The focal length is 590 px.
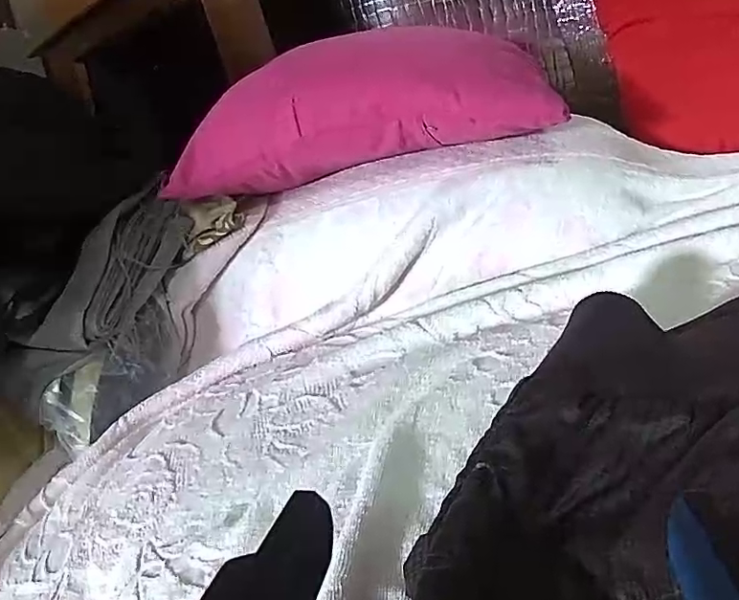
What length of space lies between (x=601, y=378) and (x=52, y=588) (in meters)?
0.42

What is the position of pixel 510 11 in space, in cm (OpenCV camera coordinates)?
(21.0, -48.1, 86.8)

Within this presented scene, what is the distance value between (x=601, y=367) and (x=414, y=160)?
35.5 centimetres

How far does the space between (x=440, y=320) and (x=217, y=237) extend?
275 mm

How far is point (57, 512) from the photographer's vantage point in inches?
17.51

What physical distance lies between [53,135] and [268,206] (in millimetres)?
300

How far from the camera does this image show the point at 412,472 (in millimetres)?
338

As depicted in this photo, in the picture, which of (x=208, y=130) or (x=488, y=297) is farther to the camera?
(x=208, y=130)

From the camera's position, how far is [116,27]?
0.85 meters

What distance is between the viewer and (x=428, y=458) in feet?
1.12

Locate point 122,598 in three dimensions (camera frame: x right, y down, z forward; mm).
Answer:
(-176, 191, 334)

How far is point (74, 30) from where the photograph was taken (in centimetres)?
86.8

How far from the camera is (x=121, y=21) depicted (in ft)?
2.75

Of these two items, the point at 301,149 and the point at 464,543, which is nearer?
the point at 464,543

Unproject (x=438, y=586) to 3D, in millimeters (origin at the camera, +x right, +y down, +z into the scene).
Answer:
(22, 102, 191)

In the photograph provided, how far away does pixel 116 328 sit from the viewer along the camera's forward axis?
55.4 centimetres

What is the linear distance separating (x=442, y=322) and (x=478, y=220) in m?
0.11

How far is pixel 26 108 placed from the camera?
616 millimetres

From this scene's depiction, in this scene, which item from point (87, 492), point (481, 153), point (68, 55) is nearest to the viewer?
point (87, 492)

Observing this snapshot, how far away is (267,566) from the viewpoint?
0.301 feet

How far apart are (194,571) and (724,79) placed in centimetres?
77.8

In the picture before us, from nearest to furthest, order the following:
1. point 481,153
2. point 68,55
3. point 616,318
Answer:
point 616,318
point 481,153
point 68,55

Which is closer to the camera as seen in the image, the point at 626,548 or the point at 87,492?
the point at 626,548
